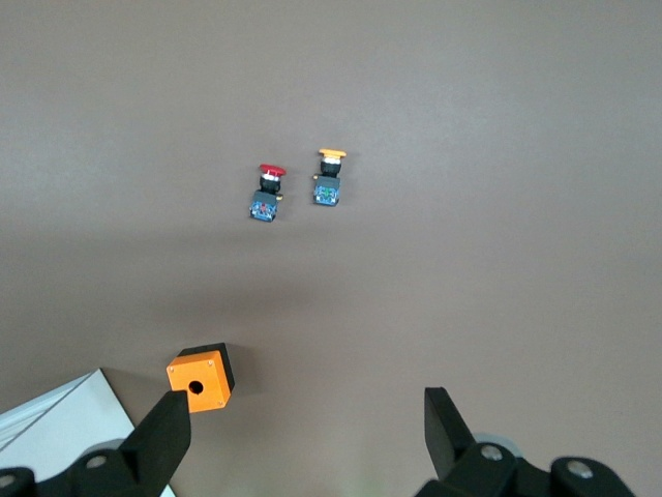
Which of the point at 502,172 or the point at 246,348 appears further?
the point at 246,348

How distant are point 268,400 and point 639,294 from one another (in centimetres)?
61.3

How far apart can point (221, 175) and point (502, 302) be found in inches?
18.52

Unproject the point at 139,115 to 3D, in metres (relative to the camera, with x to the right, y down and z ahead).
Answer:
(-0.280, -0.194, 0.573)

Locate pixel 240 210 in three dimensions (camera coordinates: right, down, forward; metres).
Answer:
(-0.139, -0.059, 0.599)

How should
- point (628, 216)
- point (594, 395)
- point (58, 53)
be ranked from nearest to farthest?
1. point (58, 53)
2. point (628, 216)
3. point (594, 395)

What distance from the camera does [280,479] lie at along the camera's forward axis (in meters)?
0.69

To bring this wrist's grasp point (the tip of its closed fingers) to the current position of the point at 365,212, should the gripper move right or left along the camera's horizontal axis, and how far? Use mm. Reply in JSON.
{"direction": "right", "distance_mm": 59}

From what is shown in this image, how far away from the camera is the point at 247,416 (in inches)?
26.08

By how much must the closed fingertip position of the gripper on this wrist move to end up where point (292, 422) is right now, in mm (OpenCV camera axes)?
(-58, 228, 501)

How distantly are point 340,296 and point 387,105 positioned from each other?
0.955 ft

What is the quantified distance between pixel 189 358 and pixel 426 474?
0.45 meters

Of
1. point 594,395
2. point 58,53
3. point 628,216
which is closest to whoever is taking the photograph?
point 58,53

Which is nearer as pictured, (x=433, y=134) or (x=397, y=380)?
(x=433, y=134)

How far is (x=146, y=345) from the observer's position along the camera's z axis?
25.12 inches

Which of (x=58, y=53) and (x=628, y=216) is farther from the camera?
(x=628, y=216)

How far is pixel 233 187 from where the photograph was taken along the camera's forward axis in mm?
592

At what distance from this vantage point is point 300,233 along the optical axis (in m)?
0.60

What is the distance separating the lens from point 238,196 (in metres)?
0.59

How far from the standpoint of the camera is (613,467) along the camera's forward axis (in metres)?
0.68

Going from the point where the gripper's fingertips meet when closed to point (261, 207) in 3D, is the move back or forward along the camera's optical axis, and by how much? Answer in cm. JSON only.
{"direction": "forward", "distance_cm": 40.6}

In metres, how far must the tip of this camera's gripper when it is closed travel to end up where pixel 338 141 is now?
0.47

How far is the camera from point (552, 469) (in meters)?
0.10

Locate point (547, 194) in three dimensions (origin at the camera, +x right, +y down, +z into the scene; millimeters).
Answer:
(319, -83, 592)

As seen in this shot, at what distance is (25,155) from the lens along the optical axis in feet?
1.91

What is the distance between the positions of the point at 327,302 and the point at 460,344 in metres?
0.22

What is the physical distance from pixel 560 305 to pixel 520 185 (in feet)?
0.66
